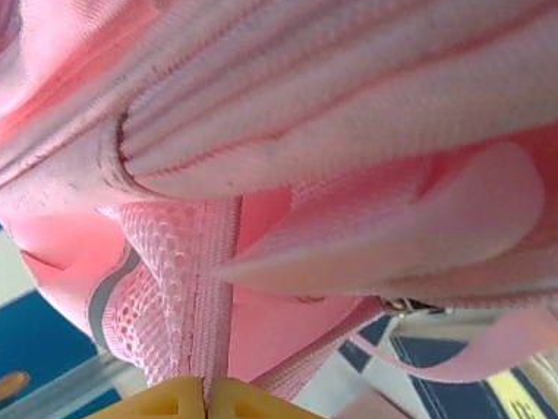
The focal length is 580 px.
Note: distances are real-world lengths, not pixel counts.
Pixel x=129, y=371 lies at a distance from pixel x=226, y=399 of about 87.2cm.
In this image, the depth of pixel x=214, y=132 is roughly 7.9cm.
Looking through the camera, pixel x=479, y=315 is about 32.6cm away.
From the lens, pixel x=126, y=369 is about 89.0cm away.
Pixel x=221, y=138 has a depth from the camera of 7.9cm.
